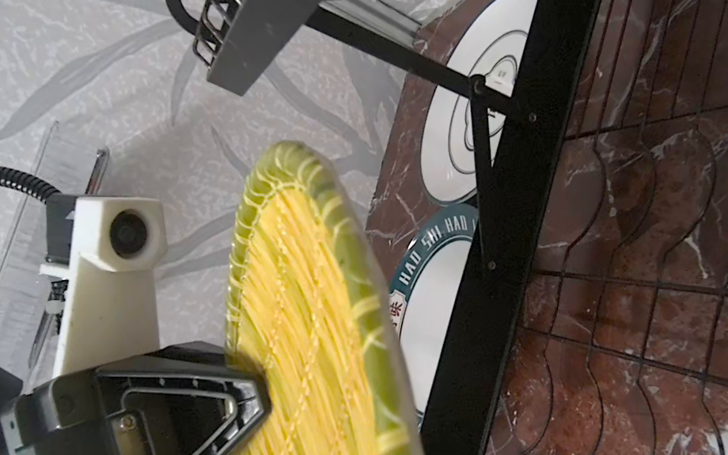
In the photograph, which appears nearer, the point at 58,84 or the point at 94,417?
the point at 94,417

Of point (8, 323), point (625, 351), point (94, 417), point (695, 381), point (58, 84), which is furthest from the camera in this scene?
point (58, 84)

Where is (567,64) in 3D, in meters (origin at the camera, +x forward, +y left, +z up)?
(0.362, -0.141, 0.104)

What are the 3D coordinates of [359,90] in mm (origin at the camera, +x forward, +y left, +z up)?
(832, 3, 192)

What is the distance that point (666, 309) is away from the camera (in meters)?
0.28

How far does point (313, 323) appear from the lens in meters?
0.16

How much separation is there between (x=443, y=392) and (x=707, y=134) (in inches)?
8.33

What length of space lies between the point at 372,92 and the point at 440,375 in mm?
577

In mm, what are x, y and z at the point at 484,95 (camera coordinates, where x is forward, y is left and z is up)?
(332, -76, 76)

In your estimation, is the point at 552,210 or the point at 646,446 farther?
the point at 552,210

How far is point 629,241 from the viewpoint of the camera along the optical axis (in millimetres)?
316

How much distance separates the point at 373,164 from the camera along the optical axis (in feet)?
2.76

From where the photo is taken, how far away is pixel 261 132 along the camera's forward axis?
784mm

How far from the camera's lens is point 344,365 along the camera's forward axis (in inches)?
5.69

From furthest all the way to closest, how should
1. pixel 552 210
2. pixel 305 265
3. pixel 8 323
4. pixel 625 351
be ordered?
pixel 8 323, pixel 552 210, pixel 625 351, pixel 305 265

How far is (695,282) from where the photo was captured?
0.877 ft

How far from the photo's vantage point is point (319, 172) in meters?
0.12

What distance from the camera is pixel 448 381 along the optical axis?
33.7 centimetres

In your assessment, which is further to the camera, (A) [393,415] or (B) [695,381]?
(B) [695,381]

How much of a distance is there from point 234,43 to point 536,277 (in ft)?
0.89

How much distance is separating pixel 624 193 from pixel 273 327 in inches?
9.86

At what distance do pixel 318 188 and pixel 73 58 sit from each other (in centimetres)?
70.1

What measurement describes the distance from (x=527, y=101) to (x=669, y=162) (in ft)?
0.31
